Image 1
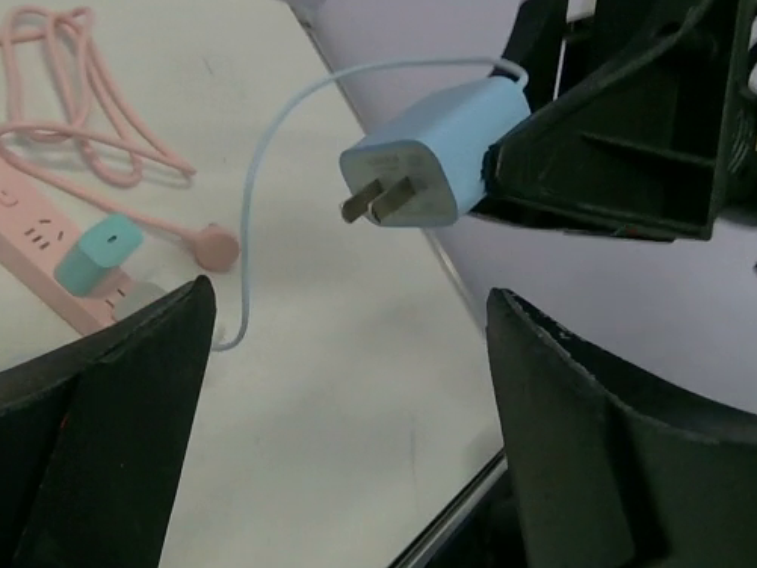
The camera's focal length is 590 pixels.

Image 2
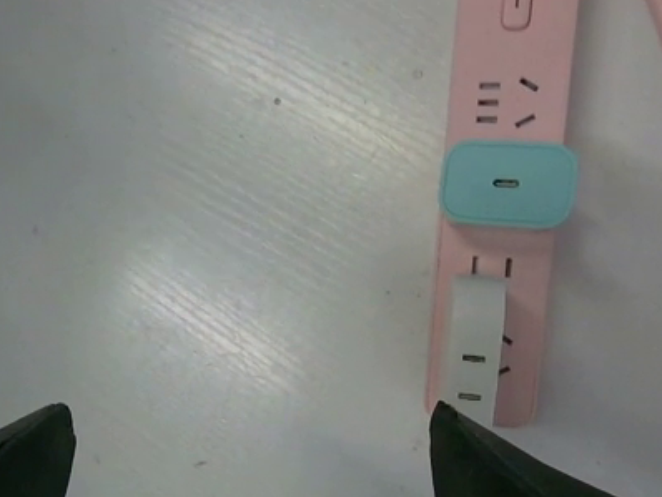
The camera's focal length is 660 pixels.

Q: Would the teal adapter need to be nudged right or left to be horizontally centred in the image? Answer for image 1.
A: right
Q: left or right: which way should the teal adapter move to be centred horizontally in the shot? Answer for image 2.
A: left
